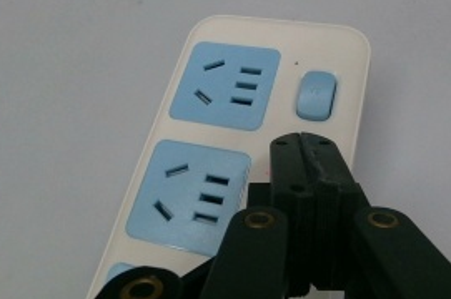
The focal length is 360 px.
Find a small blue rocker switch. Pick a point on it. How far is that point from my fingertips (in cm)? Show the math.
Where the fingertips would meet: pixel (305, 187), depth ~ 11.4 cm
Small blue rocker switch: pixel (315, 93), depth ~ 12.4 cm
Forward = object depth - fingertip depth = 12.4 - 11.4 = 1.0 cm
Right of the fingertips ~ 0.4 cm
Down from the fingertips ~ -3.1 cm
Straight-line distance = sqrt(forward**2 + right**2 + down**2) = sqrt(1.0**2 + 0.4**2 + (-3.1)**2) = 3.3 cm
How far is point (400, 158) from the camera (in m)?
0.14
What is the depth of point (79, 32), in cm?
19.0
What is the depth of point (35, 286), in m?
0.14
